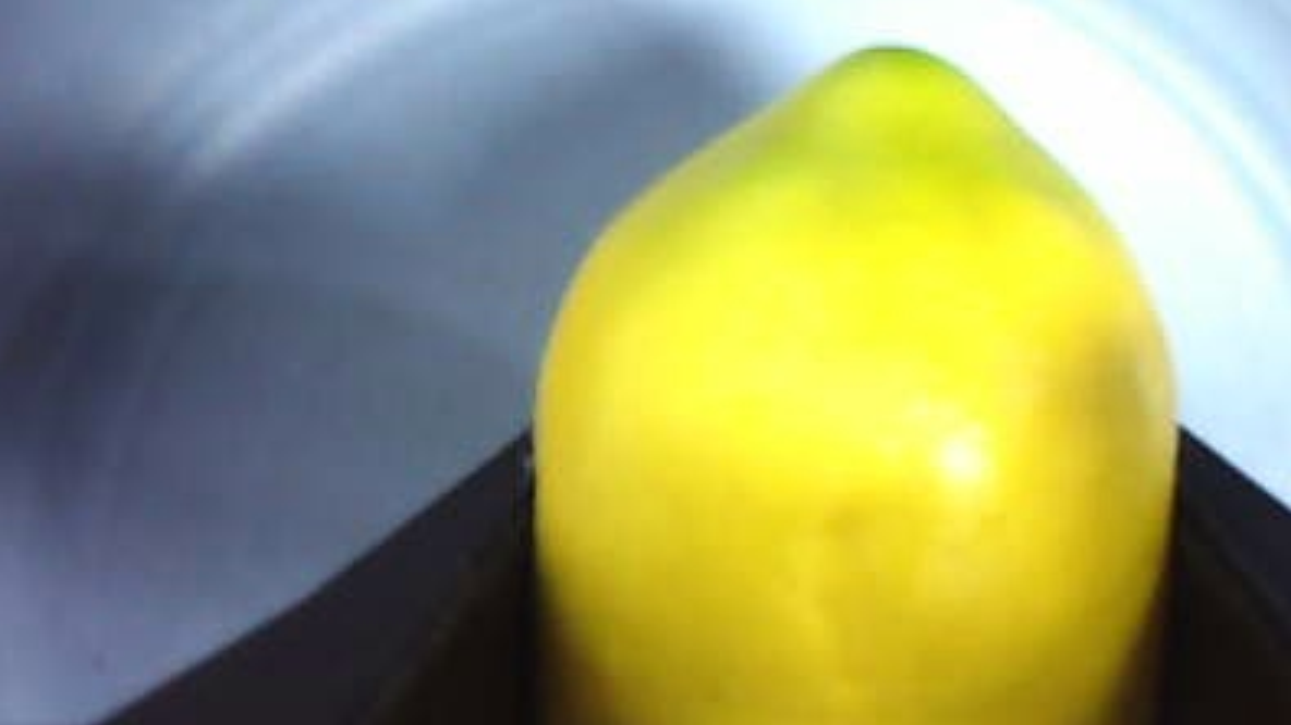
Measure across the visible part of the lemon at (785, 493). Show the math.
Actual size ≈ 4.7 cm
Endpoints: (537, 493), (1171, 493)
Size in the image = 1171 - 537 = 634 px
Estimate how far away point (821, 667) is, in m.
0.10
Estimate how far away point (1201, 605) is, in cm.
11.2
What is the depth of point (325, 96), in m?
0.20
